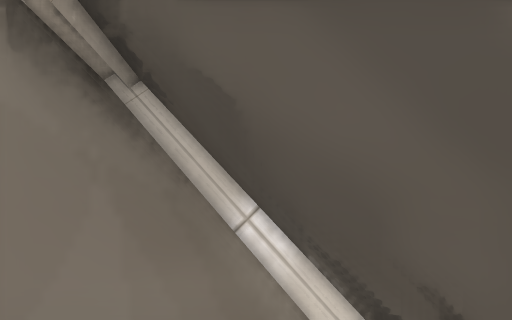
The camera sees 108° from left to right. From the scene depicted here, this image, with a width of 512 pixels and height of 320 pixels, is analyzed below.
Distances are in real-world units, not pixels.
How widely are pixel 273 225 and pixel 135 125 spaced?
18.07 inches

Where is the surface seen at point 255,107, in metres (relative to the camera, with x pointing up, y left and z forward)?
(0.031, 0.000, 0.112)

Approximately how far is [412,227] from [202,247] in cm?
17.9

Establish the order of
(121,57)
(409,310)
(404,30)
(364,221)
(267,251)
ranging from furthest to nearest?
(121,57) → (267,251) → (409,310) → (364,221) → (404,30)

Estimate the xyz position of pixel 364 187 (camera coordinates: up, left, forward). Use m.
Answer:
(-0.012, -0.048, 0.083)

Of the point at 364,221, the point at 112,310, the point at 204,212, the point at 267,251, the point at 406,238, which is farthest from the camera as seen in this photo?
the point at 267,251

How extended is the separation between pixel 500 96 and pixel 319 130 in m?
0.05

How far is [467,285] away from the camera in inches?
2.97

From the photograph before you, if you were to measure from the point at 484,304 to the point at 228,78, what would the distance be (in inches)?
6.18

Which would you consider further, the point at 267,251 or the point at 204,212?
the point at 267,251

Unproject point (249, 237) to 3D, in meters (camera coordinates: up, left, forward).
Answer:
(-0.220, 0.018, 0.532)

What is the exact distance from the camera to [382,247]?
11.1cm

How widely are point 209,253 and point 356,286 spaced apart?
20.8 cm

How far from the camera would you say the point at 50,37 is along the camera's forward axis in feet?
1.32

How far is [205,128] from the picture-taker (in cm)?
31.3

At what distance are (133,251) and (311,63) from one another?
4.65 inches

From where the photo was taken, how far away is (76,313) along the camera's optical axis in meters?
0.05

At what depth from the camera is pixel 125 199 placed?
132 mm

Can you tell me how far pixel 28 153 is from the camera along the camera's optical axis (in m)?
0.09

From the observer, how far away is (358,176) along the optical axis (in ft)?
0.27

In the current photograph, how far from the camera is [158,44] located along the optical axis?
0.587 ft

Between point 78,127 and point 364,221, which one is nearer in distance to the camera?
point 364,221

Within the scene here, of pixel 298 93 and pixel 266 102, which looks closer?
pixel 298 93
